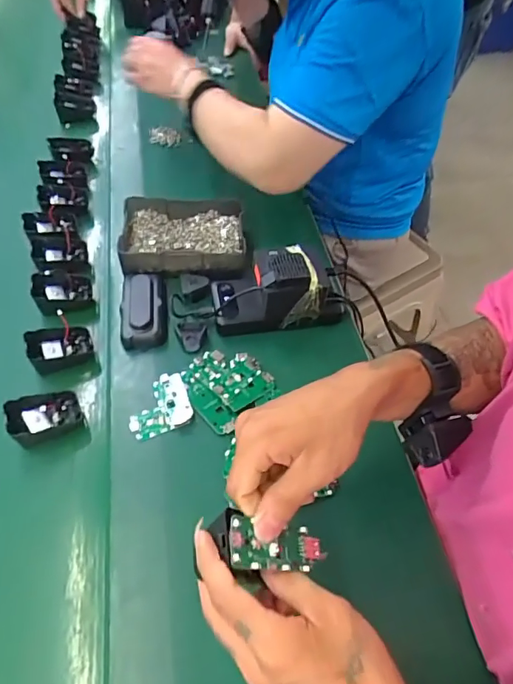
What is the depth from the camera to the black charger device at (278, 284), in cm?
56.8
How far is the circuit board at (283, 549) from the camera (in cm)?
31.7
